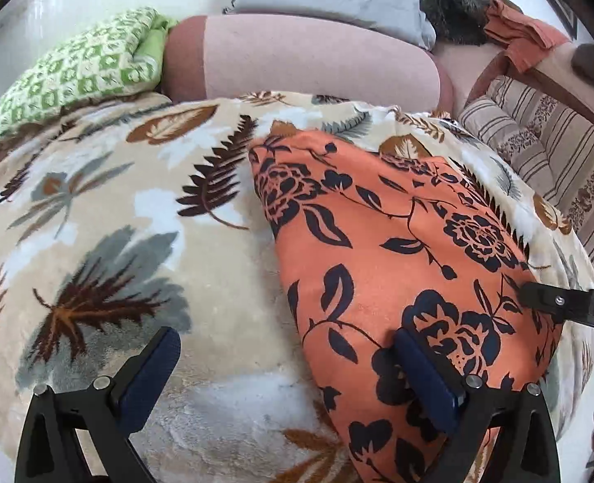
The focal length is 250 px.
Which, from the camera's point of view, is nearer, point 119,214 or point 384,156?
point 119,214

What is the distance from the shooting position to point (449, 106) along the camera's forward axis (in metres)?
0.60

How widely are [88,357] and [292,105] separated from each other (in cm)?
45.8

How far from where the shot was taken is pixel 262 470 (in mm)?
84

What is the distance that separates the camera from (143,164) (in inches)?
9.82

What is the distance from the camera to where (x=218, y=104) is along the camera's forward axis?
39.3 cm

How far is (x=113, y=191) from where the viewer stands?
0.693 ft

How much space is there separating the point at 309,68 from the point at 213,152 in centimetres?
35.8

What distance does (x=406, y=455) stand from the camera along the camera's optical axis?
0.220ft

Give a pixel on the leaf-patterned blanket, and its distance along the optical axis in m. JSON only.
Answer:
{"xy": [122, 228], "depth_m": 0.181}

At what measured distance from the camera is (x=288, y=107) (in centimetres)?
40.0

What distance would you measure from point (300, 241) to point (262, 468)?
0.12 m

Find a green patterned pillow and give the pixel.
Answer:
[81,68]

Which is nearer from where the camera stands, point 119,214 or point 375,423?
point 375,423

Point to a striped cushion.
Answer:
(541, 138)

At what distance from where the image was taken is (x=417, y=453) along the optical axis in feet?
0.22

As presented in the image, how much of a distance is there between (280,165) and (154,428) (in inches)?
7.59

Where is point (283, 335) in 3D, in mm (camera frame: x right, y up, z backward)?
(-8, -56, -143)

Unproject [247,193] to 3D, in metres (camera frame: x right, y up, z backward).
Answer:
(-0.046, 0.045, -0.231)

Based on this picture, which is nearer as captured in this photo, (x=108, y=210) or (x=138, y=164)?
(x=108, y=210)

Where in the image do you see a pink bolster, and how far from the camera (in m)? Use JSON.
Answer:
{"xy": [311, 55], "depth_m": 0.450}
